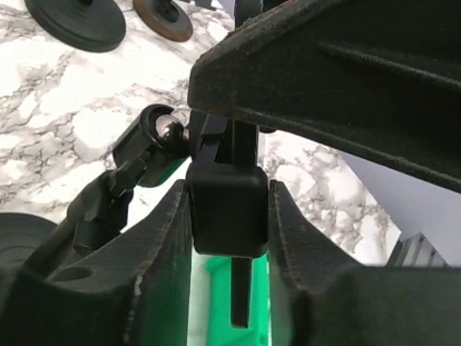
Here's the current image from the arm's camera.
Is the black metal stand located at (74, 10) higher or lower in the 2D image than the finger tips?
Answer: Higher.
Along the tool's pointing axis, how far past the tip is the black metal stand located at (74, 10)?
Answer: 12.7 in.
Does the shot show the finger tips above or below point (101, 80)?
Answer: Below.
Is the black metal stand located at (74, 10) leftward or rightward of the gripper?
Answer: Left.
